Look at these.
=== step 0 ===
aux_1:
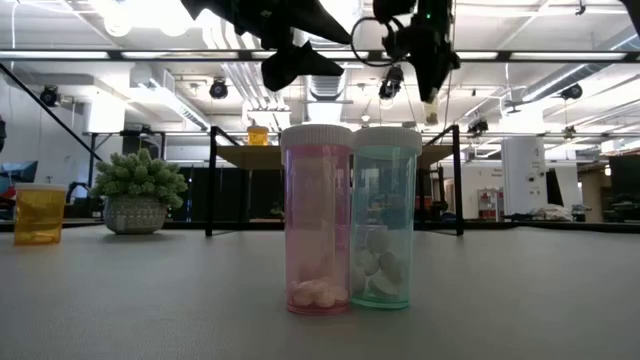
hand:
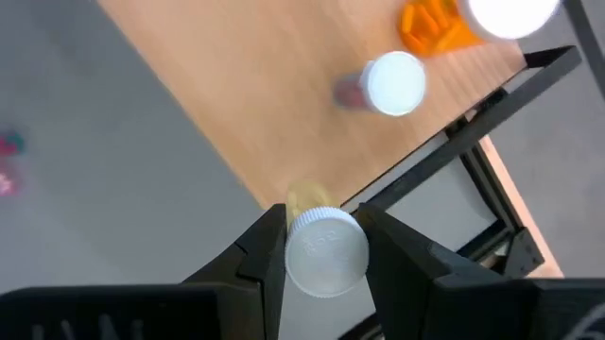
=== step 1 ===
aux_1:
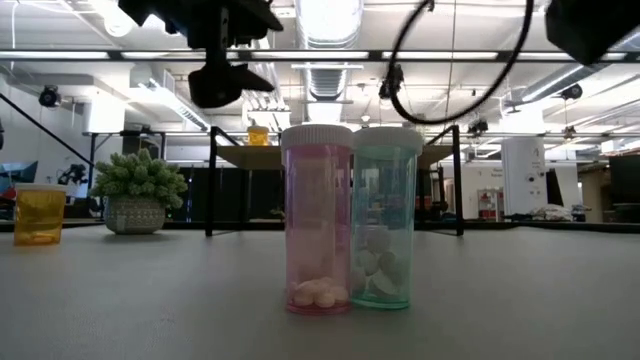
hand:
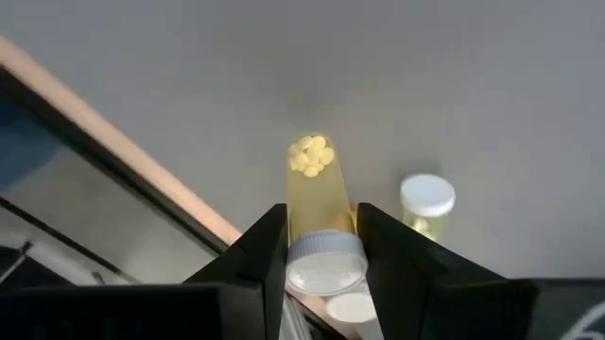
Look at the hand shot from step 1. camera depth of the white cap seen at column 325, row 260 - 8.8 centimetres
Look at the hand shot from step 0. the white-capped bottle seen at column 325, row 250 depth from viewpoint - 9.2 centimetres
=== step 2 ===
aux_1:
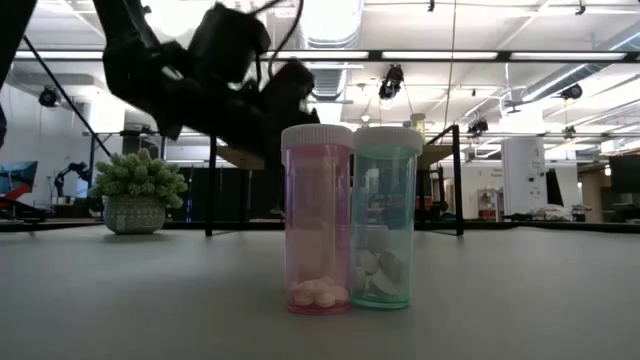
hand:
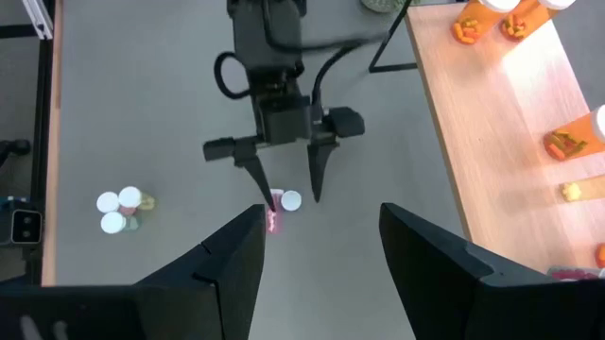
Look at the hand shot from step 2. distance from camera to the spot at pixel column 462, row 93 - 36.6 centimetres
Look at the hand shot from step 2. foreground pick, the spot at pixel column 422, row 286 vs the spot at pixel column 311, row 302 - the spot at pixel column 422, row 286
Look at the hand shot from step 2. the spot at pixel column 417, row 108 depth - 52.0 centimetres
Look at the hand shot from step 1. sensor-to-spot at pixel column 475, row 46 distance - 12.7 centimetres
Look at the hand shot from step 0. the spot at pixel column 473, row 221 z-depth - 38.2 centimetres
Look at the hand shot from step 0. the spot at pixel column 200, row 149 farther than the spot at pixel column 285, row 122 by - 13.8 centimetres
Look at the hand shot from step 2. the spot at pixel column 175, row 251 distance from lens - 43.4 centimetres
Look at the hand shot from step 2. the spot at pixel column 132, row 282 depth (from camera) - 42.0 centimetres
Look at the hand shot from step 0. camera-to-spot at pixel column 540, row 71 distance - 16.9 centimetres
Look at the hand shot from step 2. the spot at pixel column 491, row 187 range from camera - 33.8 centimetres
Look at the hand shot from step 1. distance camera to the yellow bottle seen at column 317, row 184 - 11.8 centimetres
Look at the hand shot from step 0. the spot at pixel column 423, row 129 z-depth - 19.6 centimetres
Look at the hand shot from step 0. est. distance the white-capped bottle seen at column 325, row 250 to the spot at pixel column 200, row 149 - 25.9 centimetres
